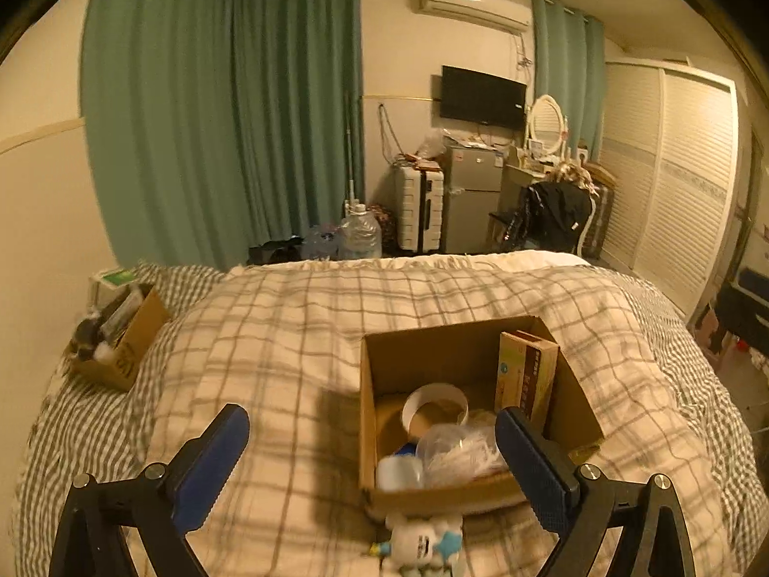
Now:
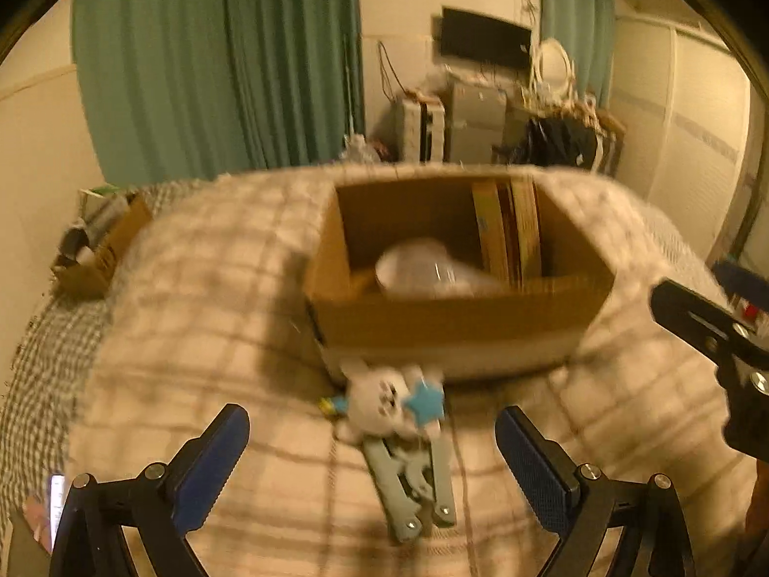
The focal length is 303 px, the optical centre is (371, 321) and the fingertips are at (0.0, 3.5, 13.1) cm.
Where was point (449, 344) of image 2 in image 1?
[467, 503]
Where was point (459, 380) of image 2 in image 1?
[472, 514]
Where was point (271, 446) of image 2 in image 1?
out of view
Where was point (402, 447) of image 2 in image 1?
[430, 569]
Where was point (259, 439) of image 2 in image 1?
out of view
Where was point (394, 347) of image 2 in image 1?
[426, 506]
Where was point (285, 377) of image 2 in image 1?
[335, 523]
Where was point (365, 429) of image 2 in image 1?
[405, 563]
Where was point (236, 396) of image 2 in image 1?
[300, 544]
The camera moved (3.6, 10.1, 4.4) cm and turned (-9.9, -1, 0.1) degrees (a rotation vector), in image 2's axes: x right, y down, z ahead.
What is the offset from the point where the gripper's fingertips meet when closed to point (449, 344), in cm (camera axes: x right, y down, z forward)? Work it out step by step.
Match in image 1: (467, 503)
Lens distortion: too large to triangulate
Estimated depth: about 19.4 cm
Right of the camera = (x - centre x) * depth / focal length = (449 - 371) * 19.4 / 303 = 5.0 cm
Down from the camera = (y - centre y) * depth / focal length = (344 - 321) * 19.4 / 303 = 1.5 cm
Offset = (right, down, depth) - fingertips = (5.0, 1.5, 19.4) - (0.0, 3.5, 13.1) = (5.0, -2.0, 6.3) cm
Between the fingers? no
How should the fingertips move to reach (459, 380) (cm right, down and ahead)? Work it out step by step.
Match in image 1: (472, 514)
Lens distortion: too large to triangulate
Estimated depth: about 23.0 cm
Right of the camera: about 7.0 cm
Down from the camera: about 4.7 cm
Offset = (right, down, depth) - fingertips = (7.0, 4.7, 23.0) - (0.0, 3.5, 13.1) = (7.0, 1.2, 9.9) cm
Between the fingers? no
